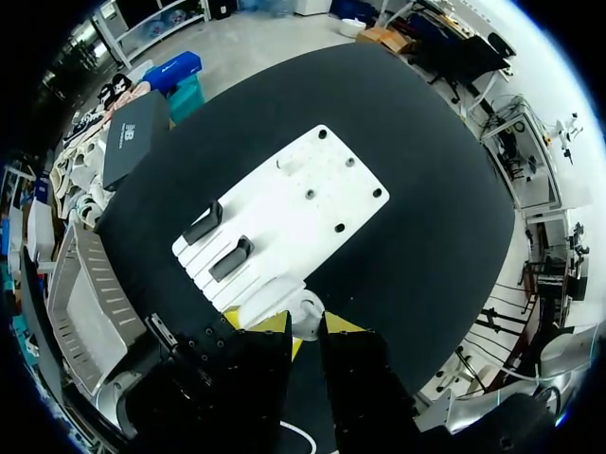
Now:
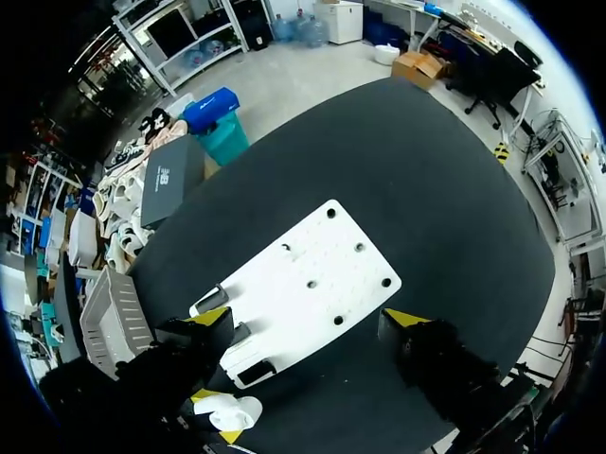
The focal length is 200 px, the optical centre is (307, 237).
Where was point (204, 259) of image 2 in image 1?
[188, 187]
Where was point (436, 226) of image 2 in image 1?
[410, 154]
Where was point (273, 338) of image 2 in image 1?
[274, 256]
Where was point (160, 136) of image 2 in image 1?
[121, 99]
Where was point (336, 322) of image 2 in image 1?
[338, 229]
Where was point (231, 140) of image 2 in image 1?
[191, 101]
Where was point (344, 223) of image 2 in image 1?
[334, 143]
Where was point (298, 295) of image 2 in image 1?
[298, 206]
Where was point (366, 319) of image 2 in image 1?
[364, 227]
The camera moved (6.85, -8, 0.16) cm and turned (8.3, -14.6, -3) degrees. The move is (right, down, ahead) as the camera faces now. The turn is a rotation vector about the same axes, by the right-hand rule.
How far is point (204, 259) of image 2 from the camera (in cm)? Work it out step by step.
In image 1: (188, 187)
Lens distortion: too large to triangulate
Depth: about 30.2 cm
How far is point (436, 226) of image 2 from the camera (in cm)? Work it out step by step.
In image 1: (410, 154)
Lens distortion: too large to triangulate
Depth: about 26.2 cm
